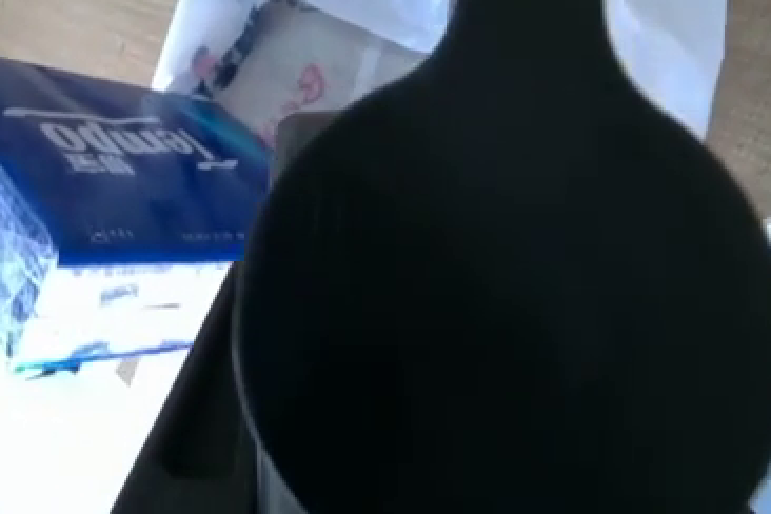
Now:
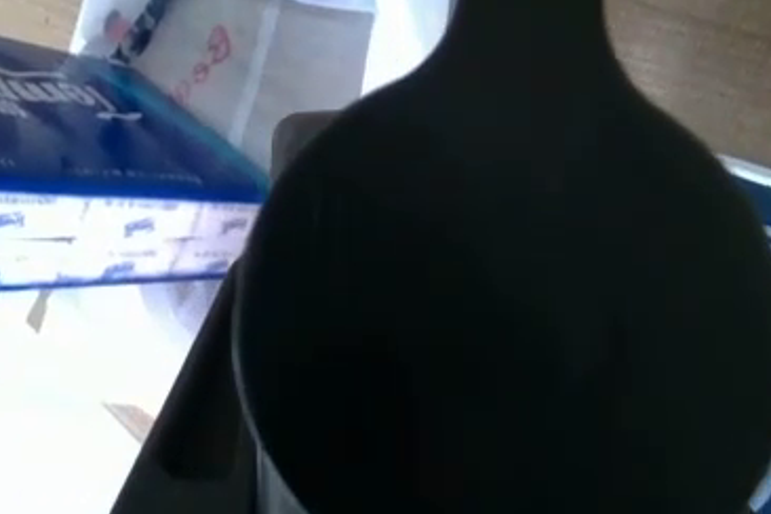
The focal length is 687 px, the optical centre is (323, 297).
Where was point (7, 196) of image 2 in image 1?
[124, 269]
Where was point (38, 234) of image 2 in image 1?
[149, 303]
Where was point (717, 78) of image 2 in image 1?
out of view
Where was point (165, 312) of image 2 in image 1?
hidden
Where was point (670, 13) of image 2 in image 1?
out of view
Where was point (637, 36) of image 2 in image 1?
out of view
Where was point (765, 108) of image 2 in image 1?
out of view
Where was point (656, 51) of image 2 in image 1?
out of view
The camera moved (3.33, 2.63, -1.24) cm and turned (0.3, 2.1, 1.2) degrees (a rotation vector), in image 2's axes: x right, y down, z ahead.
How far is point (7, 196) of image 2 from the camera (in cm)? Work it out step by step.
In image 1: (124, 269)
Lens distortion: small
With the camera's turn undone = (124, 269) rotated by (-0.3, -2.1, -1.2) degrees = (96, 277)
Disparity in x = 96 - 7 = 89 px
Pixels from centre = 96 - 323 = -227 px
Depth = (focal length · move right - pixels from centre · move ahead) / disparity = (687 · 3.33 - (-227) · (-1.24)) / 89 = (2287.71 - 281.48) / 89 = 2006.23 / 89 = 22.5 cm
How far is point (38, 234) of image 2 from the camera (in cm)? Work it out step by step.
In image 1: (149, 303)
Lens distortion: small
With the camera's turn undone = (149, 303) rotated by (-0.3, -2.1, -1.2) degrees = (122, 311)
Disparity in x = 122 - 38 = 84 px
Pixels from centre = 122 - 323 = -201 px
Depth = (focal length · move right - pixels from centre · move ahead) / disparity = (687 · 3.33 - (-201) · (-1.24)) / 84 = (2287.71 - 249.24) / 84 = 2038.47 / 84 = 24.3 cm
